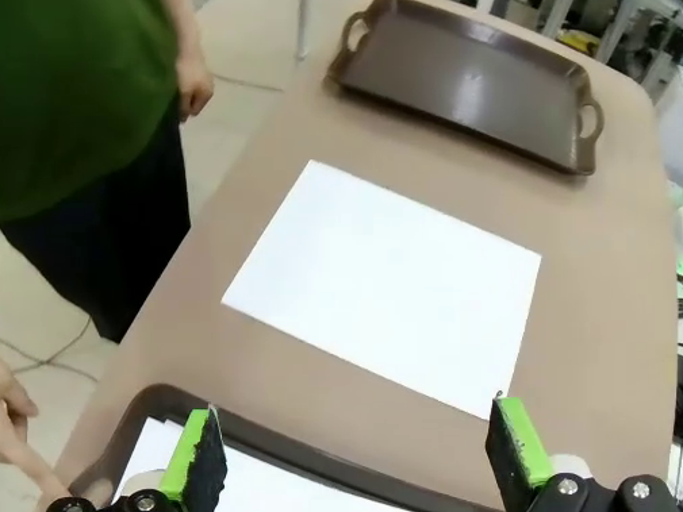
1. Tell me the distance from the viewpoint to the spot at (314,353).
0.45 m
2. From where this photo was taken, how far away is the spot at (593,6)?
1.87 m
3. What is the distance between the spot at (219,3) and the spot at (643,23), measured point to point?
2.07 m
